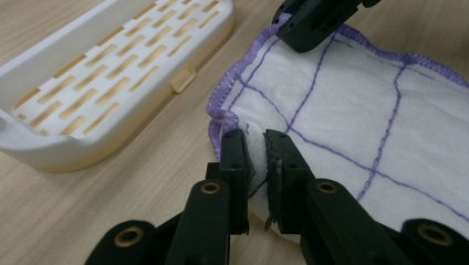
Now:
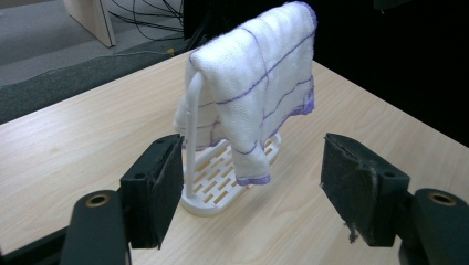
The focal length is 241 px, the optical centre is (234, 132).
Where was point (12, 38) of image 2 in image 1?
out of view
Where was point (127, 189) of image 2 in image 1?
on the gripper
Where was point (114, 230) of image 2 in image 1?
on the gripper
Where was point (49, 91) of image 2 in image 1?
out of view
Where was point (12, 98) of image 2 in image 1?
out of view
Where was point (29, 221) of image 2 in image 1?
out of view
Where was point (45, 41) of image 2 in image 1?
out of view
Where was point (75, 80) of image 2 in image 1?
hidden
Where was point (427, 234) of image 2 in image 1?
on the gripper
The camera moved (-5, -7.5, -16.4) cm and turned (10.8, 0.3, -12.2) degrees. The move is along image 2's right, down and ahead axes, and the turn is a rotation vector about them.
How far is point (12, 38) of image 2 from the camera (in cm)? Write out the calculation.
Same point in image 1: out of view, so can't triangulate
Estimated depth ≈ 141.8 cm
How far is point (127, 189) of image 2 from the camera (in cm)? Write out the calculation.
Same point in image 1: it moves with the camera, so can't triangulate
Estimated depth ≈ 6.7 cm
